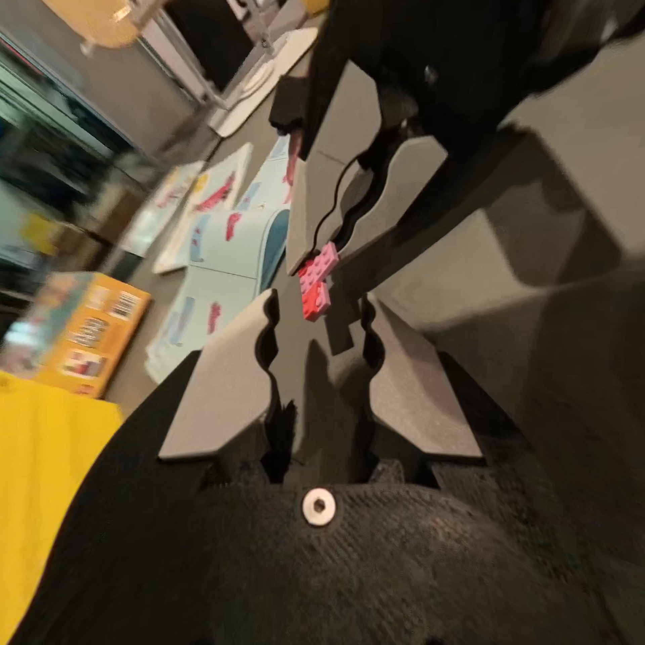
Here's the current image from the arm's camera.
farther object (the point at (118, 207) | the point at (248, 170)): the point at (118, 207)
distance the point at (118, 207) to the point at (253, 98): 2519 millimetres
lens-to-point at (218, 63) distance: 2261 millimetres
measured depth of the point at (609, 172): 142 millimetres
the point at (512, 465) distance from viewpoint: 61 millimetres
measured depth of the point at (253, 98): 459 millimetres
the point at (190, 6) observed depth: 2030 millimetres
